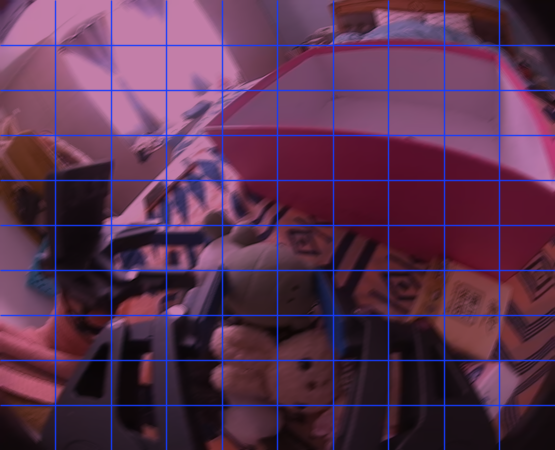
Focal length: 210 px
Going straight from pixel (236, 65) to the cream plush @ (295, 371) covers 252.4 centimetres.
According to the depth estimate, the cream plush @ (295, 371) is 8.3 centimetres from the camera.
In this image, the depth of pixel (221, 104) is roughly 98.2 centimetres.
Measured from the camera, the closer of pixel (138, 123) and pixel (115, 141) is pixel (115, 141).
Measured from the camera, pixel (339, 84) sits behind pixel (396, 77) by 7.9 centimetres.
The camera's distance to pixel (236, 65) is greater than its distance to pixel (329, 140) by 177.9 centimetres.
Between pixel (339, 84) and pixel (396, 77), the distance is 10.2 centimetres.
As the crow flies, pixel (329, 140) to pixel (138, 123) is 236.8 centimetres.
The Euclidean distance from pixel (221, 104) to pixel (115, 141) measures 123.5 centimetres.
